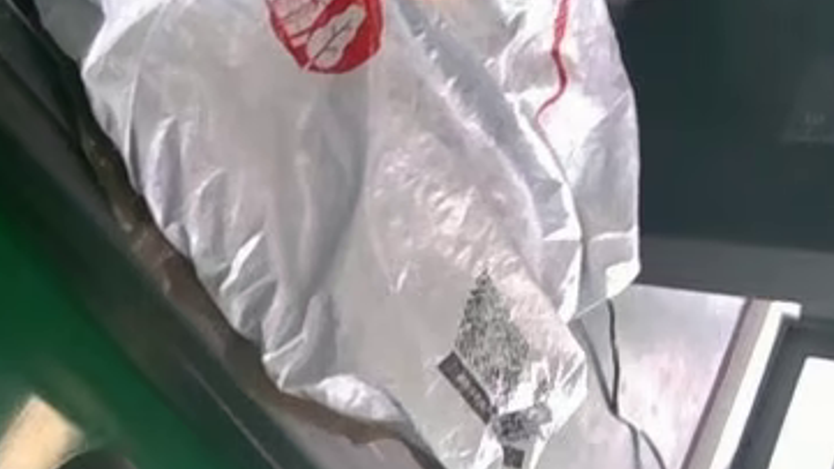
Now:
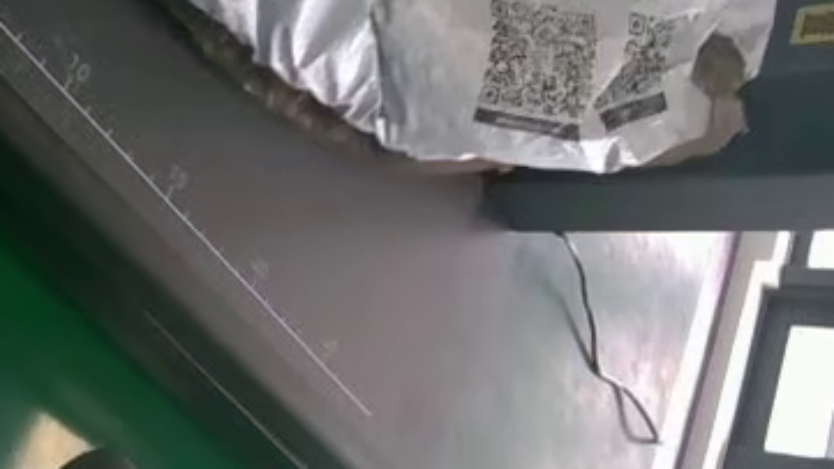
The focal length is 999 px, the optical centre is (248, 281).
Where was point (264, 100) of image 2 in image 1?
hidden
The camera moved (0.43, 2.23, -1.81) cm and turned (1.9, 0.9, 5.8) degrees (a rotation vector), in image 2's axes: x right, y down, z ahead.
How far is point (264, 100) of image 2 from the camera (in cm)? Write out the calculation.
Match in image 1: hidden, so can't triangulate
Depth by eye ≈ 35.7 cm
